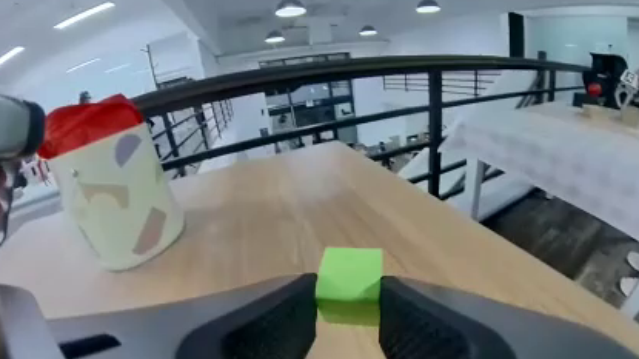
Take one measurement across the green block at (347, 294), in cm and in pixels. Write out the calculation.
Actual span ≈ 3.5 cm
Edge pixels: (346, 324), (350, 248)
Apparent span = √((350 − 346)² + (324 − 248)²) = 76 px
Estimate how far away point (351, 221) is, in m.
0.353
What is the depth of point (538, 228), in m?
1.276
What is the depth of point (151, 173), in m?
0.303
